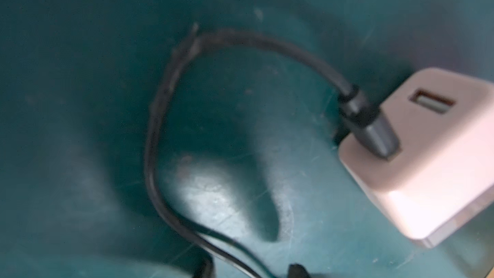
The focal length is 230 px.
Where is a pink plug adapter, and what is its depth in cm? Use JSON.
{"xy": [450, 172], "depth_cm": 6.7}
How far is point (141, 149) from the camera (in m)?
0.064
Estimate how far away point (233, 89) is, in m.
0.064
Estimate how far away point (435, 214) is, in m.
0.074
